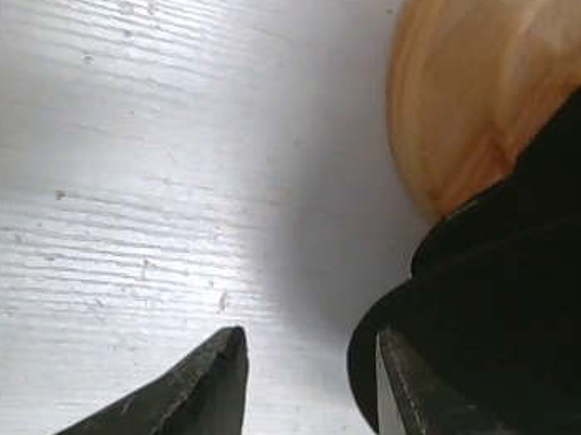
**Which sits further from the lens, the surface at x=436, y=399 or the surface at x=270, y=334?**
The surface at x=270, y=334

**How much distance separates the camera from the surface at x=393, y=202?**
0.258m

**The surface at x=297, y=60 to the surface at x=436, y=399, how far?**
0.153m

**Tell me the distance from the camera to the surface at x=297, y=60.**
0.226m

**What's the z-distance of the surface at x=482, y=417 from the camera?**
0.090m

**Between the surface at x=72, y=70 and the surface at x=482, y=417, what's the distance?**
0.161m

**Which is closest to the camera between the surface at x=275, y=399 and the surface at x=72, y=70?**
The surface at x=72, y=70

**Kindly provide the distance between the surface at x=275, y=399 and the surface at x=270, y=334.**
0.031m

